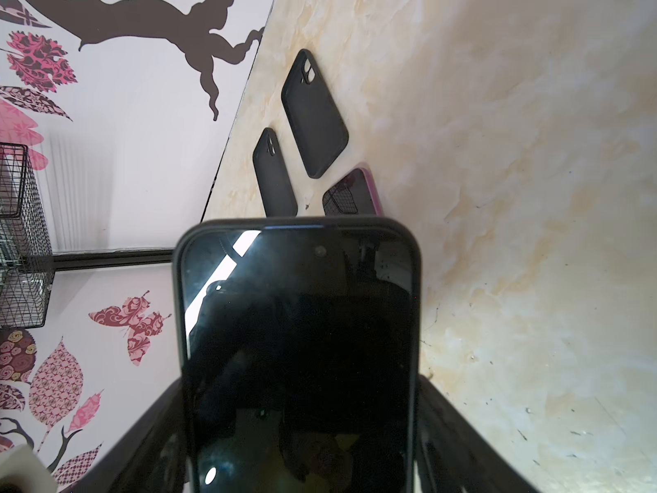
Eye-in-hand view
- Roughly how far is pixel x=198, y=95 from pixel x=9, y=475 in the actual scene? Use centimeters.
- Somewhere around 57.3cm.
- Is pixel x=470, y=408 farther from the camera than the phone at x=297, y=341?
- Yes.
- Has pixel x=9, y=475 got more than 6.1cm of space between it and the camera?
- Yes.
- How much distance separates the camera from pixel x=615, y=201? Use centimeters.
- Its depth is about 16.3cm.
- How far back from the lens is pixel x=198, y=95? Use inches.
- Pixel x=198, y=95 sits about 20.3in away.
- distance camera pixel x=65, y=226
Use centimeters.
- Approximately 61.1cm.
